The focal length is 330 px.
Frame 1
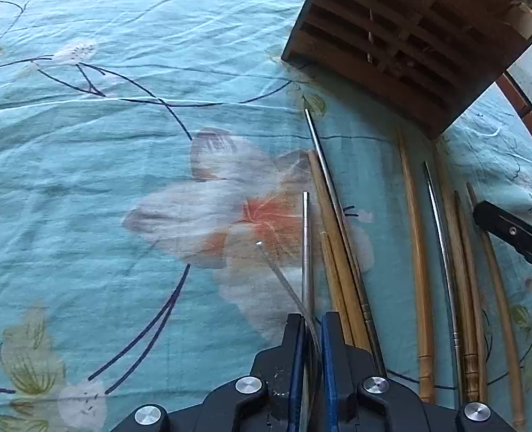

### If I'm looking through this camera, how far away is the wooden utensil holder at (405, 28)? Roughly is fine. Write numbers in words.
Eighteen centimetres.

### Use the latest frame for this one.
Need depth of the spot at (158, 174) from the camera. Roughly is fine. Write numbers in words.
Fifteen centimetres.

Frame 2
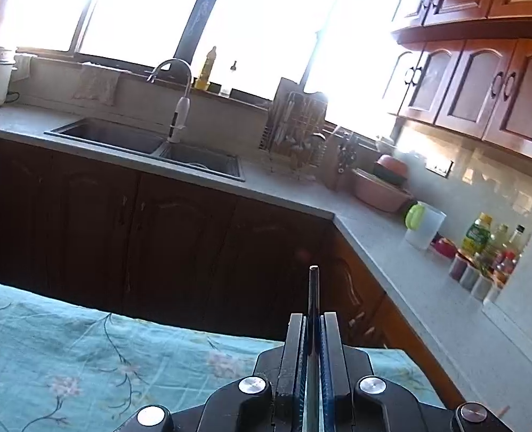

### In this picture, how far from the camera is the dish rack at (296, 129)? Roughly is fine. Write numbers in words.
One hundred forty-five centimetres.

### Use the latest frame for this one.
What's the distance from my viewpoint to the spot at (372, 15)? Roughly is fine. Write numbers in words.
One hundred sixty-two centimetres.

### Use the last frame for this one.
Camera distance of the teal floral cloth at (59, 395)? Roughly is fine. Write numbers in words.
Thirty centimetres.

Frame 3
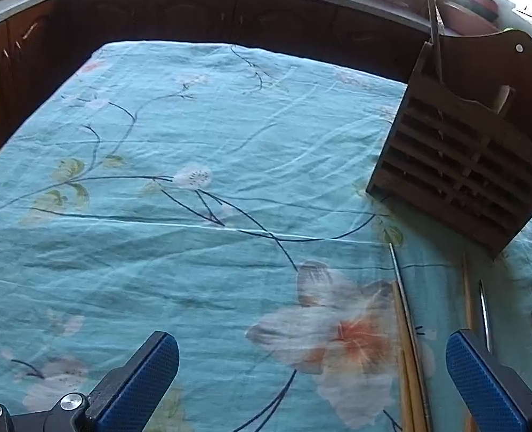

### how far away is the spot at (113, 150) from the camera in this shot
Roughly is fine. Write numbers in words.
Twenty-seven centimetres.

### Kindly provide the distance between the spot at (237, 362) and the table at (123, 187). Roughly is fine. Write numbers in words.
Sixteen centimetres.

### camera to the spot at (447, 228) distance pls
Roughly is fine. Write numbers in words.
Twenty-six centimetres.

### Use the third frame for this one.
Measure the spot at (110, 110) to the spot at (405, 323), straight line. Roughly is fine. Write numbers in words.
Thirty-four centimetres.

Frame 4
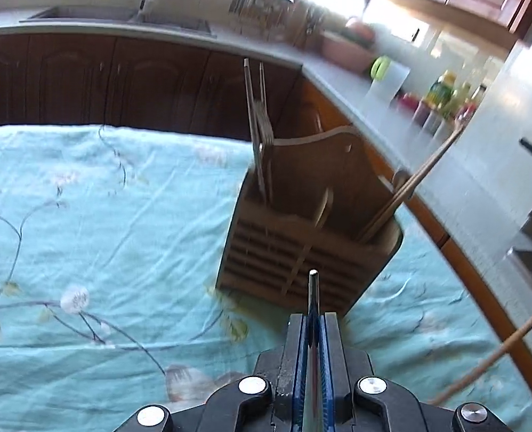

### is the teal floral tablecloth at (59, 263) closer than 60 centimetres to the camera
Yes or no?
Yes.

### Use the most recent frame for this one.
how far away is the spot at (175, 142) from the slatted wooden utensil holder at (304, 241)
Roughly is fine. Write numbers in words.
Thirty-four centimetres.

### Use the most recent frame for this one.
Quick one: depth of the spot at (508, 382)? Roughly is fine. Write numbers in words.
Thirty-three centimetres.

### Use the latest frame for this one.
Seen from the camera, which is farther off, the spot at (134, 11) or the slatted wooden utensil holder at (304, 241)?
The spot at (134, 11).

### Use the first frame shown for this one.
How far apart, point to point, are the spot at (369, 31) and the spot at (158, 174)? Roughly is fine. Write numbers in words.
Seventeen centimetres.

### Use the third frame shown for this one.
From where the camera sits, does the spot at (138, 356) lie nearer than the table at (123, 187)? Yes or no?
Yes.

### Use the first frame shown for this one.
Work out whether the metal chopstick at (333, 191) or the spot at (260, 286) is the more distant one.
The metal chopstick at (333, 191).

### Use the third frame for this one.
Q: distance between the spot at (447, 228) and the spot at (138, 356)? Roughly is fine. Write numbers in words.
Twenty-seven centimetres.

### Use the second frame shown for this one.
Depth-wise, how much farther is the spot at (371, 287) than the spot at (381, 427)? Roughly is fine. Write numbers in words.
Eighty-one centimetres.

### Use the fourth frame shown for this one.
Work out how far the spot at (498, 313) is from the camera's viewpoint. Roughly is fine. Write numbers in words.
Forty-three centimetres.

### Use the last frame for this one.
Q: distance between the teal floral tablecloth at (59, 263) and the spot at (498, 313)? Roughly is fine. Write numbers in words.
Sixty-three centimetres.

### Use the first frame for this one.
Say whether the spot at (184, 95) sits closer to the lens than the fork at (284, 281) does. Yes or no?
No.

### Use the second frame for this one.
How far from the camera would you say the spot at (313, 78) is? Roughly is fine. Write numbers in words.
One hundred seventy-three centimetres.

